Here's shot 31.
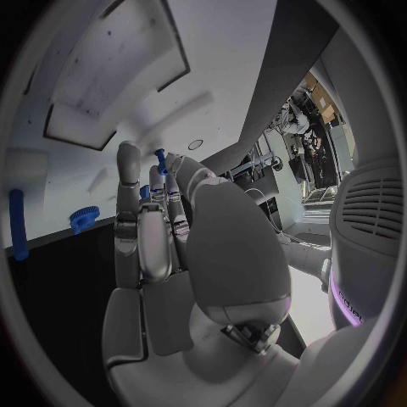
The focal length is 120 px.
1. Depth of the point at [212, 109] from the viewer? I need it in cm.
The distance from the camera to the point at [212, 109] is 9.7 cm.
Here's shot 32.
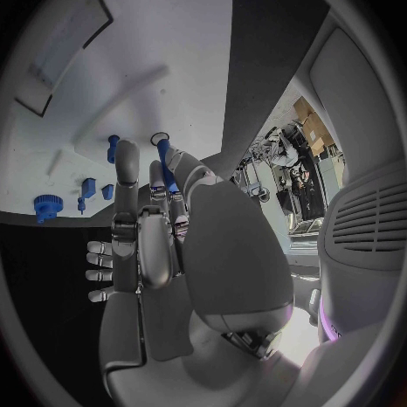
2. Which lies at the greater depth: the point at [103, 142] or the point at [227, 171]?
Of the point at [103, 142] and the point at [227, 171], the one with the larger depth is the point at [227, 171].
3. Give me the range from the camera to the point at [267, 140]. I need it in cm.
Seen from the camera, the point at [267, 140] lies at a depth of 213.3 cm.
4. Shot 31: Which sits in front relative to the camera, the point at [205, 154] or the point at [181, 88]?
Of the point at [205, 154] and the point at [181, 88], the one in front from the camera's view is the point at [181, 88].
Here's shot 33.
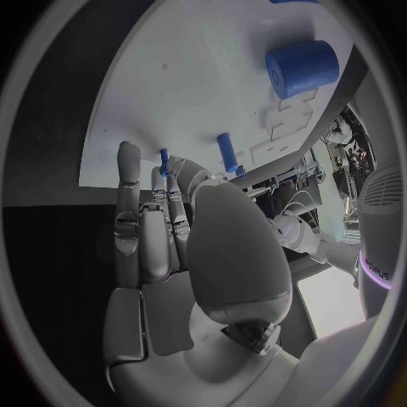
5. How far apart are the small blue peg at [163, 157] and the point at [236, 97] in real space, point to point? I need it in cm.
The distance of the small blue peg at [163, 157] from the point at [236, 97] is about 8.6 cm.
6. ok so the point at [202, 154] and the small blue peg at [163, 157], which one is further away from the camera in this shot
Between the point at [202, 154] and the small blue peg at [163, 157], the object deeper in the scene is the point at [202, 154].
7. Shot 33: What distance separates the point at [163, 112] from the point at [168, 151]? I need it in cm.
The distance of the point at [163, 112] from the point at [168, 151] is about 5.0 cm.
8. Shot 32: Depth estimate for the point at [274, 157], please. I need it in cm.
Along the camera's viewing axis, the point at [274, 157] is 221.8 cm out.
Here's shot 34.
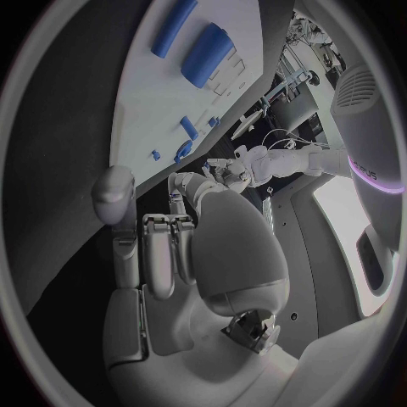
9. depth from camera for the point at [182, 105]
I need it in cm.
The depth at the point at [182, 105] is 15.0 cm.
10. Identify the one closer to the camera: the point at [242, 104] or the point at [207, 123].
Of the two, the point at [242, 104] and the point at [207, 123], the one nearest the camera is the point at [207, 123].
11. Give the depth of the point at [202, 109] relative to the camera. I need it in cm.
The camera sees the point at [202, 109] at a depth of 21.2 cm.
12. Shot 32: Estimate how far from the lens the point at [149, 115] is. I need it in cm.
The point at [149, 115] sits 9.0 cm from the camera.
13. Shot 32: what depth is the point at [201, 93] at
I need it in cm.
The depth at the point at [201, 93] is 9.4 cm.
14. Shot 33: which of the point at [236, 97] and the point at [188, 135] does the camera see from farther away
Of the point at [236, 97] and the point at [188, 135], the one with the larger depth is the point at [188, 135].
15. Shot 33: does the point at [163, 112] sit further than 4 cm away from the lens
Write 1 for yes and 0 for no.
1
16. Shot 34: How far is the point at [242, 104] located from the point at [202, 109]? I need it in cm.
The segment joining the point at [242, 104] and the point at [202, 109] has a length of 34.5 cm.
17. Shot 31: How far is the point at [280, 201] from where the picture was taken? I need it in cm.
The distance from the camera to the point at [280, 201] is 273.0 cm.
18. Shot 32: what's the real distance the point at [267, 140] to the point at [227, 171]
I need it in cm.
distance from the point at [267, 140] to the point at [227, 171] is roughly 236.9 cm
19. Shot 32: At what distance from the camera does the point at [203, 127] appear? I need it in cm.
Measured from the camera, the point at [203, 127] is 14.0 cm away.
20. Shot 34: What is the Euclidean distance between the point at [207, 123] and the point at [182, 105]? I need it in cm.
As the crow flies, the point at [207, 123] to the point at [182, 105] is 18.0 cm.
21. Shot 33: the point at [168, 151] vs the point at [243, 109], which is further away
Depth comparison of the point at [168, 151] and the point at [243, 109]: the farther is the point at [168, 151].
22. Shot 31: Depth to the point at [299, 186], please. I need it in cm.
Measured from the camera, the point at [299, 186] is 254.3 cm away.
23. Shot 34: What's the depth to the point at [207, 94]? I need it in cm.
The point at [207, 94] appears at a camera distance of 18.0 cm.
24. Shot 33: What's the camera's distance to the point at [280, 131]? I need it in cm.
The z-distance from the camera to the point at [280, 131] is 12.4 cm.
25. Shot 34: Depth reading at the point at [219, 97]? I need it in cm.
The point at [219, 97] is at a depth of 21.3 cm.
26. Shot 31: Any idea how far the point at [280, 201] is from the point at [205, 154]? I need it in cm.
The point at [280, 201] and the point at [205, 154] sit about 334.9 cm from each other.
